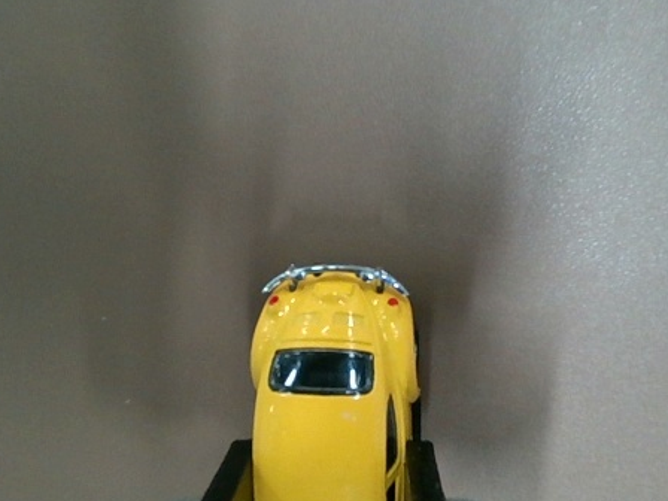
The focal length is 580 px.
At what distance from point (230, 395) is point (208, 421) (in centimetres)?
1.2

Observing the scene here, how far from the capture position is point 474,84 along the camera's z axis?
152 millimetres

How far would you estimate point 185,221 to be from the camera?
0.174m

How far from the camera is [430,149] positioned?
0.514ft

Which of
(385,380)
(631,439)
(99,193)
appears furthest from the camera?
(99,193)

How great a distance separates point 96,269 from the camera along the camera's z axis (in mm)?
182

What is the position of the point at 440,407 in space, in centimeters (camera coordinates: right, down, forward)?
(3.1, 4.6, 16.6)

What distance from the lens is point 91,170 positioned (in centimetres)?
17.8

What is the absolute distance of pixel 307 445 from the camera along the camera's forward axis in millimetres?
135

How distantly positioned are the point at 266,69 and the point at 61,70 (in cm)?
6.3

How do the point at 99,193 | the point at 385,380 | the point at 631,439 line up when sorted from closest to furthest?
the point at 385,380 → the point at 631,439 → the point at 99,193

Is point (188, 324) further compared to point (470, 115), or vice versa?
point (188, 324)

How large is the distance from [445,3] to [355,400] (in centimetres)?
10.4

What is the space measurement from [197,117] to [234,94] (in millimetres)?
13

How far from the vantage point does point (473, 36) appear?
0.492 feet

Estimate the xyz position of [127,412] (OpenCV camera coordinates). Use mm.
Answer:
(-66, 52, 187)

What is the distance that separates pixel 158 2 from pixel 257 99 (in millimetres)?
39

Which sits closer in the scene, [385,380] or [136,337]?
[385,380]

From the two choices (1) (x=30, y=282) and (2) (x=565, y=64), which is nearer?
(2) (x=565, y=64)

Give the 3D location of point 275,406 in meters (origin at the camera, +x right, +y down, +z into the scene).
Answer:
(-0.014, 0.037, 0.138)

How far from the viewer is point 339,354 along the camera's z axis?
0.136 metres

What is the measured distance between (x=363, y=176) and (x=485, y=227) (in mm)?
37

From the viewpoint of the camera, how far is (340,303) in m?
0.140
